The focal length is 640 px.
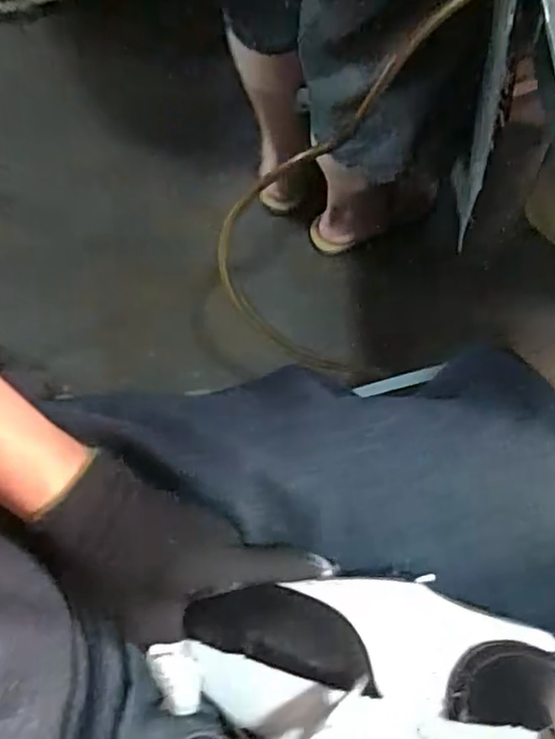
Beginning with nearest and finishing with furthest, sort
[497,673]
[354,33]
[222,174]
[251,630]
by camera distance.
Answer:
[497,673] < [251,630] < [354,33] < [222,174]

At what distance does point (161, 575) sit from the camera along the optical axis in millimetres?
378

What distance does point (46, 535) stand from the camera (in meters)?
0.385

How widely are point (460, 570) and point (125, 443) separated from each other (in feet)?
0.747

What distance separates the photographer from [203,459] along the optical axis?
1.375 ft

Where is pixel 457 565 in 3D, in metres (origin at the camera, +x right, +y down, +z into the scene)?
(0.114, 0.125, 0.387)

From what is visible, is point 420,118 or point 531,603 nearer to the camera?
point 531,603

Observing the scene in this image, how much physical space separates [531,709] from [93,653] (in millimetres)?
240

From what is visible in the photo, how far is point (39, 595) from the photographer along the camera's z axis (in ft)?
1.171

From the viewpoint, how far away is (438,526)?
38.7cm

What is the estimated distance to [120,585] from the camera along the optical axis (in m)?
0.374

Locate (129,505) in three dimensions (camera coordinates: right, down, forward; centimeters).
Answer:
(-8.6, 8.3, 40.1)

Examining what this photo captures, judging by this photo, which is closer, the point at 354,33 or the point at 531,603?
the point at 531,603

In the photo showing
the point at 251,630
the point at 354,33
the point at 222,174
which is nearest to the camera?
the point at 251,630

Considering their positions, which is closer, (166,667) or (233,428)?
(166,667)

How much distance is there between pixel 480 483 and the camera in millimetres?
377

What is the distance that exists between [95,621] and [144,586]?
3.2 centimetres

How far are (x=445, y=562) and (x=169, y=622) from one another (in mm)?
168

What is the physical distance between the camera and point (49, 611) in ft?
1.165

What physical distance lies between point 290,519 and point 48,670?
0.150m

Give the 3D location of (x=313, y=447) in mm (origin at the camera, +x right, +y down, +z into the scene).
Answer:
(24, 51, 408)

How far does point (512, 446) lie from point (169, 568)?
215 mm

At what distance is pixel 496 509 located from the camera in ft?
1.231
